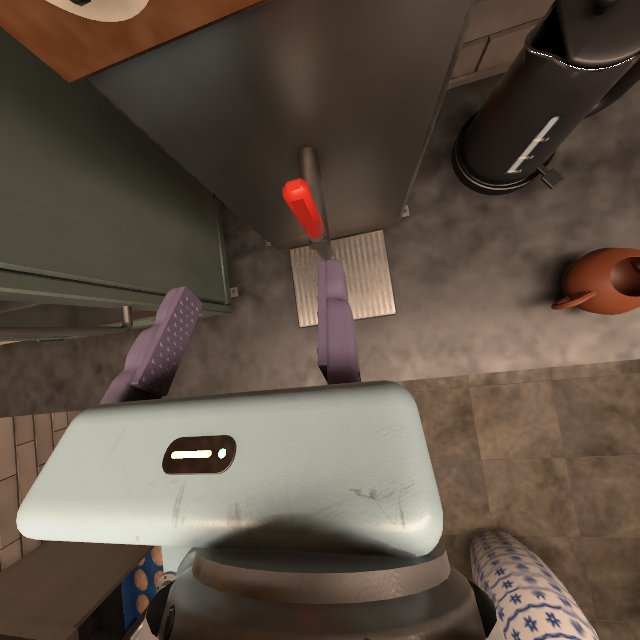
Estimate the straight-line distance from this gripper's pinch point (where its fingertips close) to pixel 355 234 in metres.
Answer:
0.455

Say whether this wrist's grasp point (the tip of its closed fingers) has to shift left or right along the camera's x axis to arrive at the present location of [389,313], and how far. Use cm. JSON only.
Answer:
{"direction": "right", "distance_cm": 14.9}

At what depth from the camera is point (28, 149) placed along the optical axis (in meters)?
0.240

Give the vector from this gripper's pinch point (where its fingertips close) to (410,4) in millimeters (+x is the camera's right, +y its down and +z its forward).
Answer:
(61, -188, 37)

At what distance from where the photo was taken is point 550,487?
1.170 meters

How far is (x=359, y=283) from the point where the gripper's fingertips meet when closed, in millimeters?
400

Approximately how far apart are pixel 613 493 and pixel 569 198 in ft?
5.219

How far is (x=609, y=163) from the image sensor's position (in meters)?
0.441

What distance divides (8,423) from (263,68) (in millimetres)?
1699

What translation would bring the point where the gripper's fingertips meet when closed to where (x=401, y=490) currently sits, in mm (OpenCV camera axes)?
(15, 55, -74)

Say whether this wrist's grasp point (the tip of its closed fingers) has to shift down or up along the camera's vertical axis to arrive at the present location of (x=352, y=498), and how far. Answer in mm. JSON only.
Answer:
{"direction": "down", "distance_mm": 58}

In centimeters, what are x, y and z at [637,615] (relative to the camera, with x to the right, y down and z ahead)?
(151.6, 141.1, 109.2)

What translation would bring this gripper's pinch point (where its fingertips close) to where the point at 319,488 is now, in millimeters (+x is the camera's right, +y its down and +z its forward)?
(0, 57, -71)

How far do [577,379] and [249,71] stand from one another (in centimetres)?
175.0

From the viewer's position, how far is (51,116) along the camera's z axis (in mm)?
264

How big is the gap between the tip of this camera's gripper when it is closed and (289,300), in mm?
445

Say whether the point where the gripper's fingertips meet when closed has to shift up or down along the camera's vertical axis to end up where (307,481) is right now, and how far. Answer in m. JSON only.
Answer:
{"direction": "down", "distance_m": 0.057}

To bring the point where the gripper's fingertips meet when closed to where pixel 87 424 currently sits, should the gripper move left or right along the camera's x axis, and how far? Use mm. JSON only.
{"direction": "left", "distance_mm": 69}

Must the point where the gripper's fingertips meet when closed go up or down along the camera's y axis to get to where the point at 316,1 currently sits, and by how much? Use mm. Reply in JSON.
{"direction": "up", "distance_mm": 180}

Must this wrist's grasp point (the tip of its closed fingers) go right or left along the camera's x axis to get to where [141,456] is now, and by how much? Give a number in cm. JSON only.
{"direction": "left", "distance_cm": 4.5}
